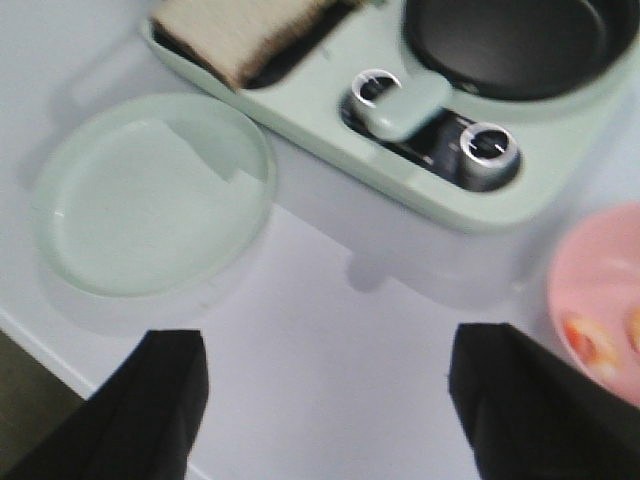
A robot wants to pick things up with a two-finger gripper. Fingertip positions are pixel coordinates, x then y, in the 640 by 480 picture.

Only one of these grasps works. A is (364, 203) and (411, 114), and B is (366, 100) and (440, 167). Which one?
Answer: B

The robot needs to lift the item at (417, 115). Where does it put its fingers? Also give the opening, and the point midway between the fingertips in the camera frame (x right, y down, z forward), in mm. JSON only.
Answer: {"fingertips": [[369, 96], [444, 164]], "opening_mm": 74, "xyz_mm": [58, -66, 326]}

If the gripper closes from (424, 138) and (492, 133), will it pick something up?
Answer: No

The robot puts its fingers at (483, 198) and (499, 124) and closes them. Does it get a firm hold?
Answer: Yes

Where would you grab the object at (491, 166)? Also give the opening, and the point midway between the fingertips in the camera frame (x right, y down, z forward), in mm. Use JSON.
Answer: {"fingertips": [[447, 162], [518, 160]], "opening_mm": 44, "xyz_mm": [106, -43, 316]}

